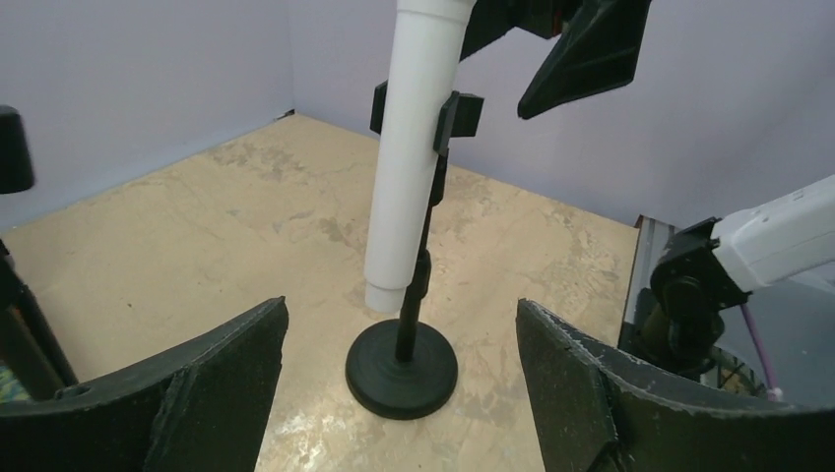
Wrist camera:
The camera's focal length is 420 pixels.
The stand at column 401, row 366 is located 27.4 cm from the end effector's fingertips.
